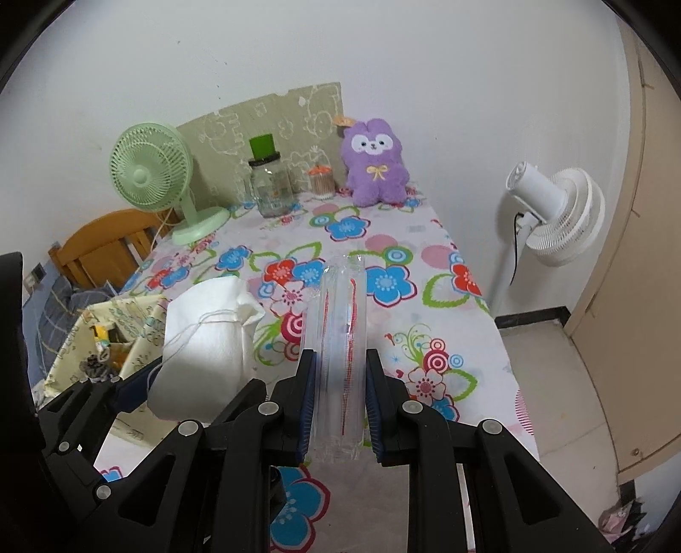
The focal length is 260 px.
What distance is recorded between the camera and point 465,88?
17.61 inches

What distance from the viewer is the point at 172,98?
0.448 m

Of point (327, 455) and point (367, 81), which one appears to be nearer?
point (327, 455)

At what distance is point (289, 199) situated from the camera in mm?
558

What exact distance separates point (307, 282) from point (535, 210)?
574mm

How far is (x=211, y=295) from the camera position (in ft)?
0.467

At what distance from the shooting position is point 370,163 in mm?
496

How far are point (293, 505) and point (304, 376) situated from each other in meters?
0.162

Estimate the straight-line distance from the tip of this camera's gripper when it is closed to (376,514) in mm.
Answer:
145

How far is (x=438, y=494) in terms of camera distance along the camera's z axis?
4.3 centimetres

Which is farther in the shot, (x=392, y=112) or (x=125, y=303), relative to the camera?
(x=392, y=112)

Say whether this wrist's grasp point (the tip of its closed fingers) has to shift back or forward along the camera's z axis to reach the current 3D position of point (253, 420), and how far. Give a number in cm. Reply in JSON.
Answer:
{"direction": "back", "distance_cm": 5.9}

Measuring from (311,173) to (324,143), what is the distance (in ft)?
0.385

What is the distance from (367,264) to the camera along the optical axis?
385mm

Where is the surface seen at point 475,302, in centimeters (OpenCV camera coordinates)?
(17.3, 1.4, 29.9)

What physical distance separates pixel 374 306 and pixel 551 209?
1.764 ft

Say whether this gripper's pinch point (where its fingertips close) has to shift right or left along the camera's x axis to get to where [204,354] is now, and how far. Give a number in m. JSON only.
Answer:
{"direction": "left", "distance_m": 0.073}

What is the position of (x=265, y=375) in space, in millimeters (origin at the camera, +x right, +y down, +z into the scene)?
(-79, 91, 268)

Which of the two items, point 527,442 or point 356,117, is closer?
point 527,442

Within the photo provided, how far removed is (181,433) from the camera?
0.060 metres

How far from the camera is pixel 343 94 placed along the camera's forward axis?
0.491 metres

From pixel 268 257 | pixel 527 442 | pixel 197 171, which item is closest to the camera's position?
pixel 527 442

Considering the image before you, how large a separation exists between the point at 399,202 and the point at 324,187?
0.179m

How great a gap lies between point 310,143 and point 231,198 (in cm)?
27.4

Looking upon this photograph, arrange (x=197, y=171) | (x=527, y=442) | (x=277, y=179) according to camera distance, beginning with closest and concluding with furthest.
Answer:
(x=527, y=442) < (x=277, y=179) < (x=197, y=171)

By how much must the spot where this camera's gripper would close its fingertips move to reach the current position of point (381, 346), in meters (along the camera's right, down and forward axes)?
(0.045, 0.022, 0.146)

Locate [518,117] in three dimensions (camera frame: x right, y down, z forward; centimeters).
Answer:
(49.2, -47.7, 47.0)
